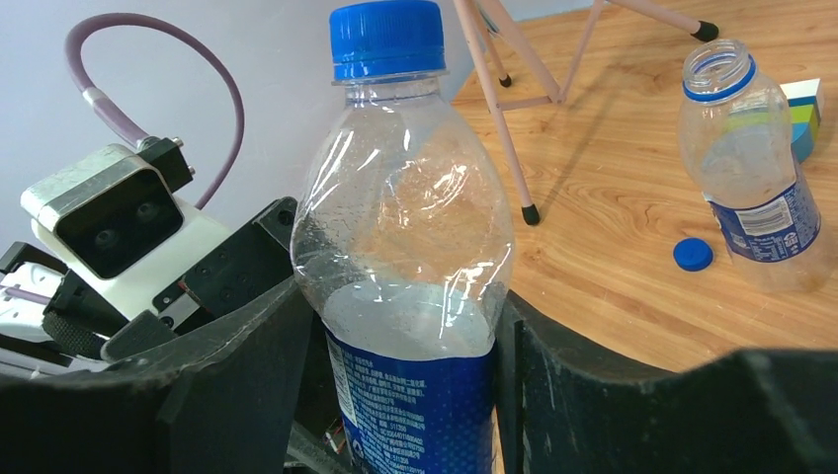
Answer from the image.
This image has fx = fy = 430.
To bring the bottle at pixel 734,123 to the blue cap at pixel 388,41, should the robot move it toward the left or the right side of the image?
=> Left
Relative to the bottle, is the blue cap at pixel 388,41 closer to or farther from the camera?
=> Closer
